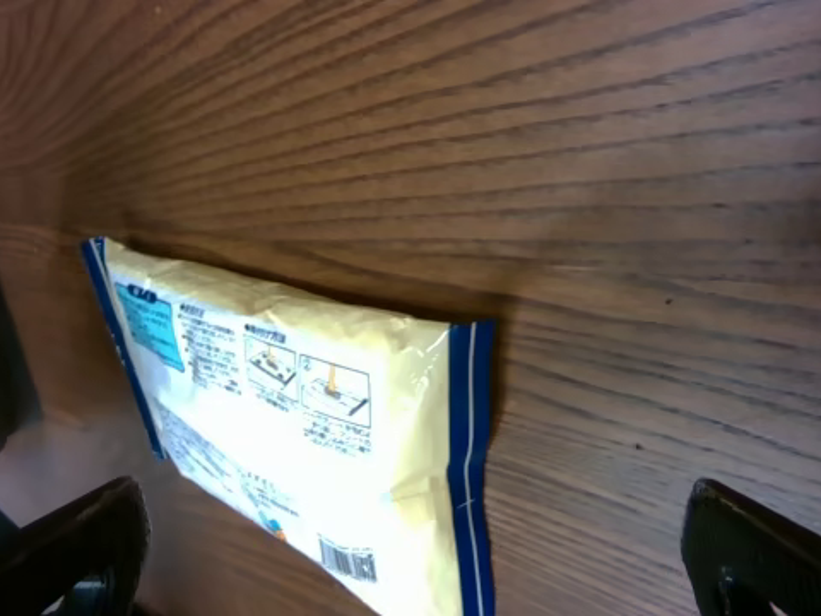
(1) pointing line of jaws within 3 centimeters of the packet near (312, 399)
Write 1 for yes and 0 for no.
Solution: 0
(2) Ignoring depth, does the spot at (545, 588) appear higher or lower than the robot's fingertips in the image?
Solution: lower
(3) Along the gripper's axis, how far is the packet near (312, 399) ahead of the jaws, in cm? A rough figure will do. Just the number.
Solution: 9
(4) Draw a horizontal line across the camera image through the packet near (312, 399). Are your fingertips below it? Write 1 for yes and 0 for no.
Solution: 1
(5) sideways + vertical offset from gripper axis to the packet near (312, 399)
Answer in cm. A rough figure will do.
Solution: left by 4; down by 4
